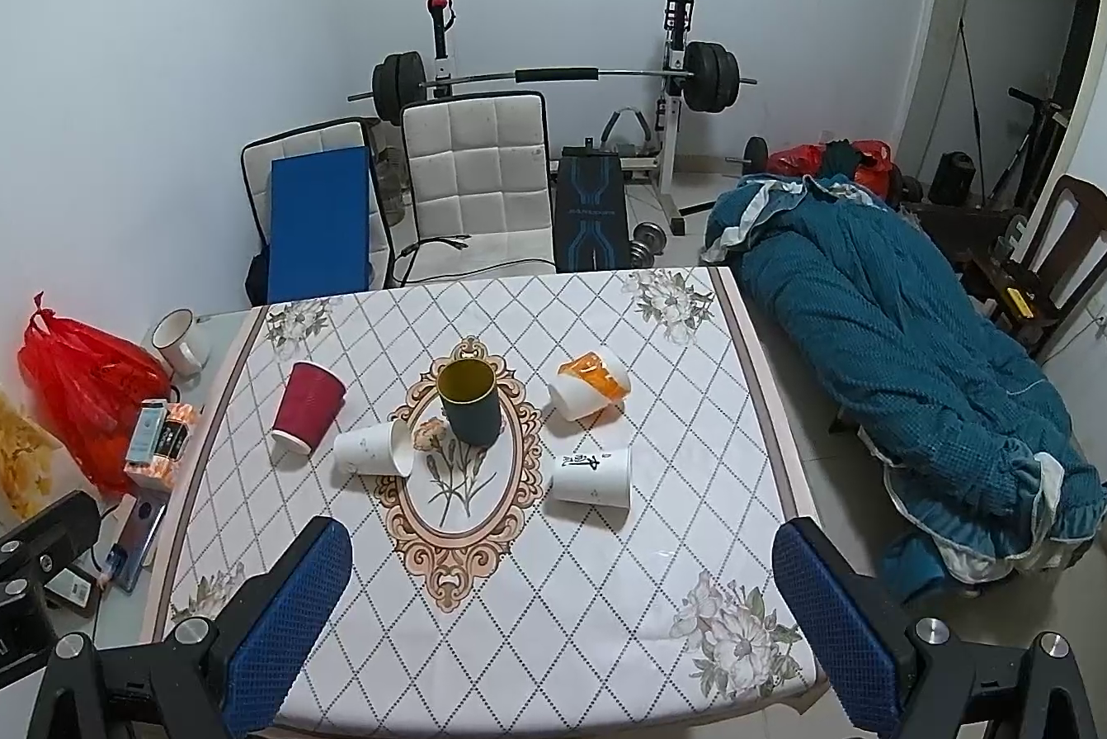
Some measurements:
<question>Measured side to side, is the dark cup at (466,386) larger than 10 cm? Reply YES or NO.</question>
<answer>NO</answer>
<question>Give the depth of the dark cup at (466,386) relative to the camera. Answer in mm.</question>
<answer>643 mm</answer>
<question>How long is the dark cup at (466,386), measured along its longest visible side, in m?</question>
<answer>0.116 m</answer>
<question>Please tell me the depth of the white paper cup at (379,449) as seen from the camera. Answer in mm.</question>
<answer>600 mm</answer>
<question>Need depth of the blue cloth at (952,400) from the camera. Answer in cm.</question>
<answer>104.5 cm</answer>
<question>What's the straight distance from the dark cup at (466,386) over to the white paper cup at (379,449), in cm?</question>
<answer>13.8 cm</answer>
